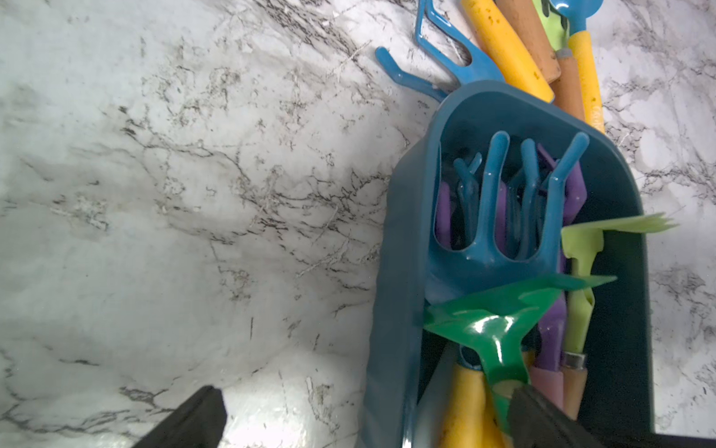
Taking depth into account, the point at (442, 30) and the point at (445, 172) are eleven centimetres apart.
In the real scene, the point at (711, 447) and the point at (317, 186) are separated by twenty centimetres, point to point.
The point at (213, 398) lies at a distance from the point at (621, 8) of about fifty centimetres.
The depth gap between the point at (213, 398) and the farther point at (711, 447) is two centimetres.
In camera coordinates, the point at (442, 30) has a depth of twenty-two centimetres.
